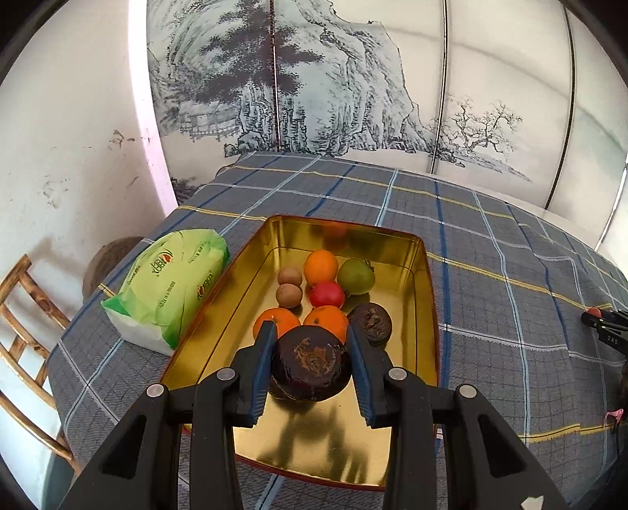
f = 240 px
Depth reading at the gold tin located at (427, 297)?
around 190 mm
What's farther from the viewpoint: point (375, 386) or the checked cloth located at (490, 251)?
the checked cloth located at (490, 251)
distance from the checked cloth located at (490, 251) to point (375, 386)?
around 355 mm
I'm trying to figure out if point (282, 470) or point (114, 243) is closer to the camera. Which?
point (282, 470)
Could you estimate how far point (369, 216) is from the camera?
around 369 mm
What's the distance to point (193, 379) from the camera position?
around 161 mm
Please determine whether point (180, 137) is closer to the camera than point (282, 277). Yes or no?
no
